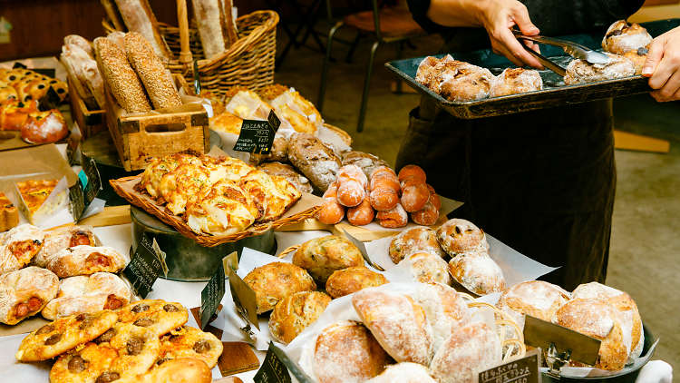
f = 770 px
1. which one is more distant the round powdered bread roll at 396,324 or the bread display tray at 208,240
bread display tray
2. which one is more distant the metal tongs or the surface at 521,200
surface at 521,200
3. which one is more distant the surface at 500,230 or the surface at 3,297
surface at 500,230
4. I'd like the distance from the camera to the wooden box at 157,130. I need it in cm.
171
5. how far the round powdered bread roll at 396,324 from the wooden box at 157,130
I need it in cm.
89
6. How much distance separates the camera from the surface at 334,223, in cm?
158
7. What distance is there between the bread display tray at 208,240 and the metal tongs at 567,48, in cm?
74
